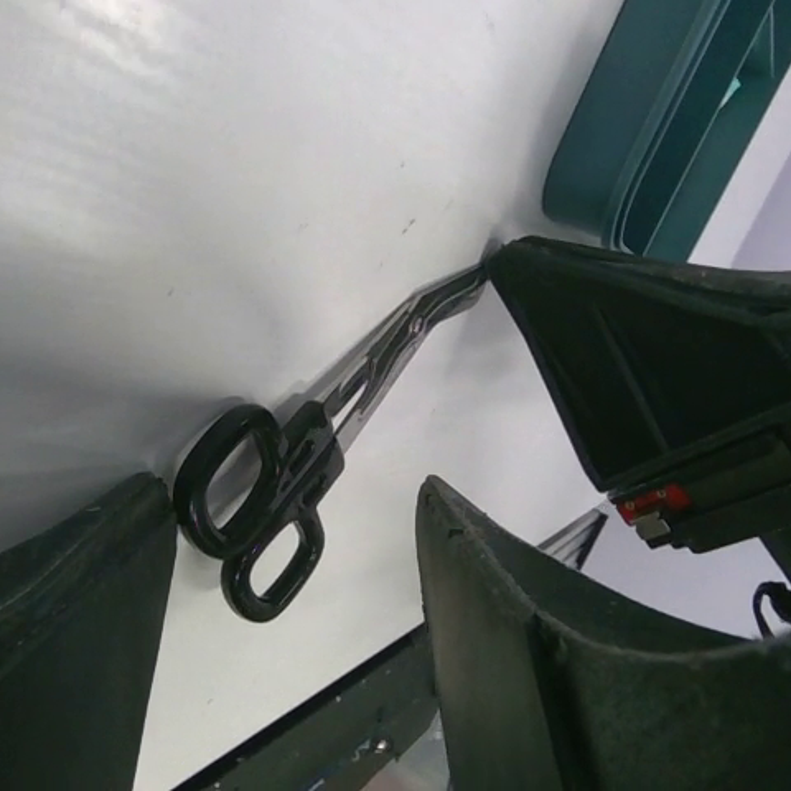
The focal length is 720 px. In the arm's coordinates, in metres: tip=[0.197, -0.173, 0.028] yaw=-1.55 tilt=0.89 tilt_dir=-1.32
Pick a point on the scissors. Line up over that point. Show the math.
Scissors: pixel (300, 449)
Where the gripper would land: (228, 443)
Offset right in the picture ~ 0.022 m
Offset up in the picture ~ -0.016 m
Picture right, in the arm's axes = (cos(yaw), sin(yaw)) = (cos(-1.55), sin(-1.55)) = (0.021, -1.000)
Picture up, in the arm's axes = (-sin(yaw), cos(yaw)) = (1.000, 0.021)
Move = offset right * picture right + offset up * picture up = 0.022 * (0.021, -1.000) + (-0.016) * (1.000, 0.021) = (-0.016, -0.022) m
New position = tip + move = (0.197, -0.173) + (-0.016, -0.022) = (0.181, -0.195) m
Distance to move = sqrt((-0.016)**2 + (-0.022)**2) = 0.027 m
Already lined up (within 0.02 m)? 0.027 >= 0.02, so no
